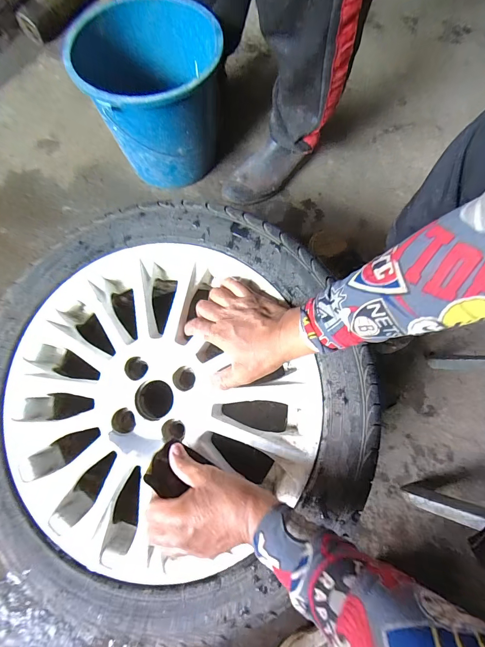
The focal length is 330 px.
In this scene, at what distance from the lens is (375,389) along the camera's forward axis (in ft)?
1.31

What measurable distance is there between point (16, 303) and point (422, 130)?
100.1 cm

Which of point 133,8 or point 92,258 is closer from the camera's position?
point 92,258

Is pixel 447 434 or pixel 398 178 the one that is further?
pixel 398 178

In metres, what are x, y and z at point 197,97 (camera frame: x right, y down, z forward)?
(-0.086, -0.429, 0.630)

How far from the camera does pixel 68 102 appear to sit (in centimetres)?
97.0

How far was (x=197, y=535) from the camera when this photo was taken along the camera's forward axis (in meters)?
0.33

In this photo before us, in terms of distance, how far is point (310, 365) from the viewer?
0.43 metres

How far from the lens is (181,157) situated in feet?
2.42

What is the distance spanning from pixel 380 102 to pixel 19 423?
1.07 m

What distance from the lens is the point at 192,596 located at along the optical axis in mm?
386

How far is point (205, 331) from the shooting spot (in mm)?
423

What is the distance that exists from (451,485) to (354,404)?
395 millimetres

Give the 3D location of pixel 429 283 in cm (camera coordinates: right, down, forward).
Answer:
(14.0, -3.0, 25.1)

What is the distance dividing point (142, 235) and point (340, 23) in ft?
1.27

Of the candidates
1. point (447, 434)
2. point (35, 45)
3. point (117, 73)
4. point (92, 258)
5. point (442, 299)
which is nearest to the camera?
point (442, 299)

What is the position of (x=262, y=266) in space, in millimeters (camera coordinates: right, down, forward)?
(27, -77, 448)

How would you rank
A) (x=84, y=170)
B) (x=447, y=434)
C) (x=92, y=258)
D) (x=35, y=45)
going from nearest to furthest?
1. (x=92, y=258)
2. (x=447, y=434)
3. (x=84, y=170)
4. (x=35, y=45)

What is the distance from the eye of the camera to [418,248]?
0.838ft

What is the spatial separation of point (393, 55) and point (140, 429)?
1.27 metres

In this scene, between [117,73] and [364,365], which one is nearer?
[364,365]

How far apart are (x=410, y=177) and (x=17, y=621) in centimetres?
119.4

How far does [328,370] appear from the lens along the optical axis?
411mm
